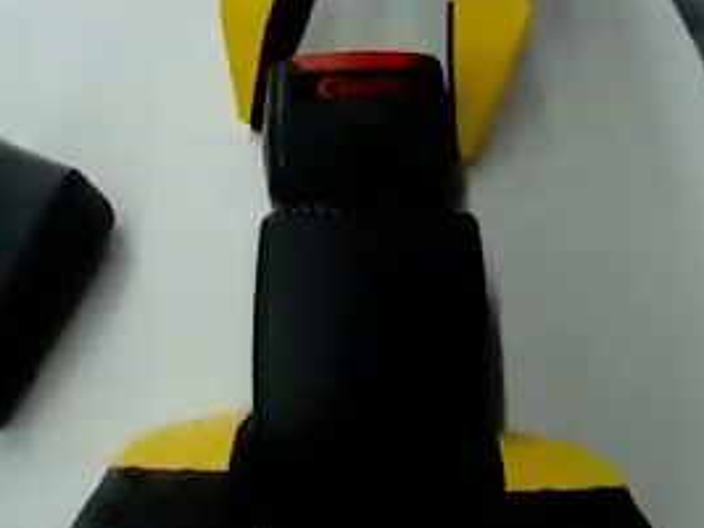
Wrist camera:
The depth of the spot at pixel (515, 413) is 13.6 centimetres.
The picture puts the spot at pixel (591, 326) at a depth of 14.5 centimetres.
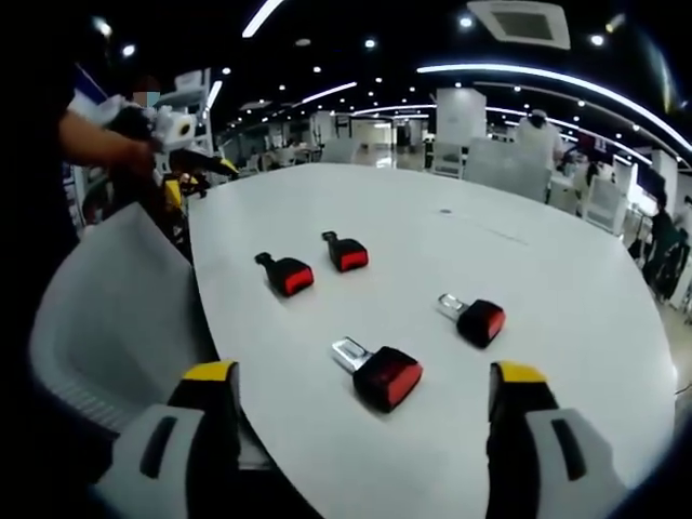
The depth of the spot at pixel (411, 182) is 95.9 centimetres.
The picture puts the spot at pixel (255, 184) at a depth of 117.0 centimetres.
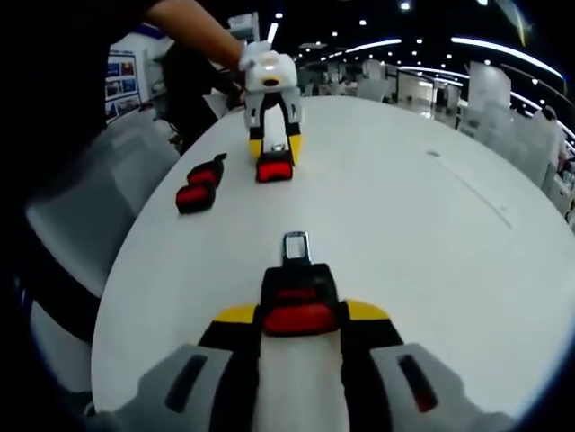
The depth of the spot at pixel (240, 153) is 38.3 centimetres.
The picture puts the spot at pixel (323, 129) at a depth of 48.7 centimetres.
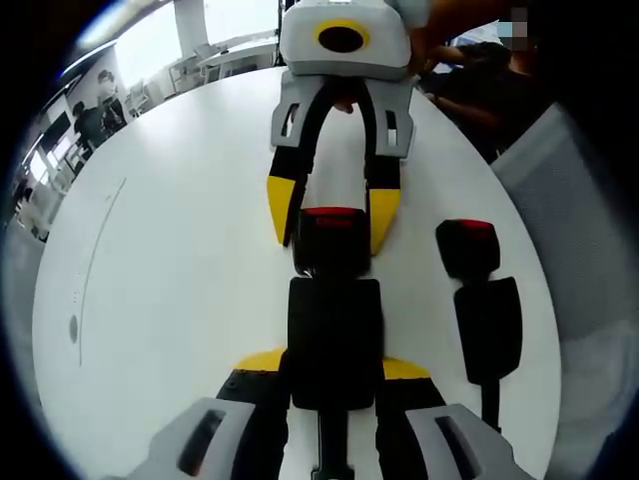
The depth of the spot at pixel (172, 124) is 26.7 centimetres.
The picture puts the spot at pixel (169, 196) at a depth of 18.1 centimetres.
